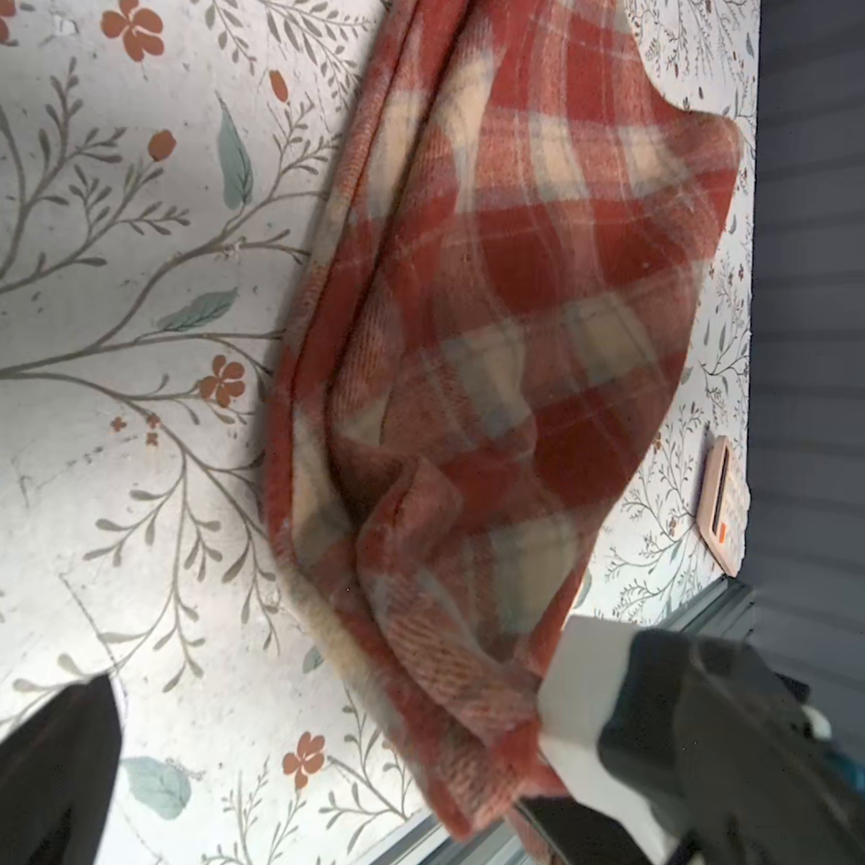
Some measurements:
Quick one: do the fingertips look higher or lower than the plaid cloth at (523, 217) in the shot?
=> Lower
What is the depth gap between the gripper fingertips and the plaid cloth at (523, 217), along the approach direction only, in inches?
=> 8.8 in
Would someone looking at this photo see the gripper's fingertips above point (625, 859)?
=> Yes
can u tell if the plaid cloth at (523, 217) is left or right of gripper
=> Right
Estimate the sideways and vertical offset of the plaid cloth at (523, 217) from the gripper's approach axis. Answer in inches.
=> Right 2.6 in and up 0.9 in
